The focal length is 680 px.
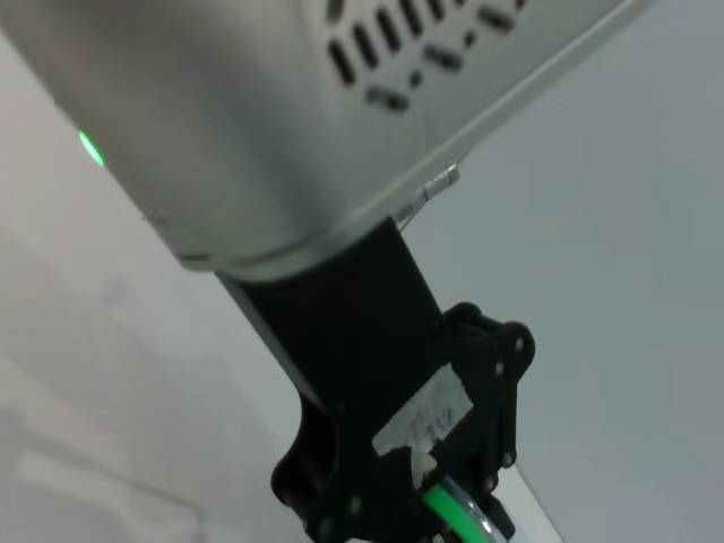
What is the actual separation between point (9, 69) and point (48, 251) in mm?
70

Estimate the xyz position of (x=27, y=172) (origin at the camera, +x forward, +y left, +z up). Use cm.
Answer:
(23.9, 11.8, 3.5)

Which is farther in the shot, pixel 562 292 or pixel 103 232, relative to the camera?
pixel 562 292

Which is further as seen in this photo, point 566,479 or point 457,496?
point 566,479

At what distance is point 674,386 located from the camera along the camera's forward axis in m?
0.376

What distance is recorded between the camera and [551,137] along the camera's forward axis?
0.426 m

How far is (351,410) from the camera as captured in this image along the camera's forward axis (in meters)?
0.137

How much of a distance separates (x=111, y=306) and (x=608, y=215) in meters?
0.282

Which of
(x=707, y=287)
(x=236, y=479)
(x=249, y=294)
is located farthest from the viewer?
(x=707, y=287)

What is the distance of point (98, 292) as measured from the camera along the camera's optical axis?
0.246 meters

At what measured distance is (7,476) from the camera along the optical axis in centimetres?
20.1

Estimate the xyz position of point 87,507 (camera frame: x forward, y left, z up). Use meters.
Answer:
(0.216, 0.088, -0.073)

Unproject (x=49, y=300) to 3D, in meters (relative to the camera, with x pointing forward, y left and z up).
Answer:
(0.230, 0.107, -0.009)

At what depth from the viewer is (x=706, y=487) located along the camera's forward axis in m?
0.364

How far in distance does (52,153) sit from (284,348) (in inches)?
6.55

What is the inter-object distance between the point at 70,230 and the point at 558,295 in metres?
0.287

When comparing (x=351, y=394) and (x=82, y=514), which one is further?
(x=82, y=514)

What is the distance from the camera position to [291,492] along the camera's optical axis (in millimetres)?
146

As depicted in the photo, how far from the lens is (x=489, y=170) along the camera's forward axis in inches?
18.06

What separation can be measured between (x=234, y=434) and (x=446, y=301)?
0.245 metres

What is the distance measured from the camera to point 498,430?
15.5 cm

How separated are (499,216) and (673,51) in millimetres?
139

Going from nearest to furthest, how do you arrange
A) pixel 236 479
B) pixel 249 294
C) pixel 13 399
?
pixel 249 294, pixel 13 399, pixel 236 479
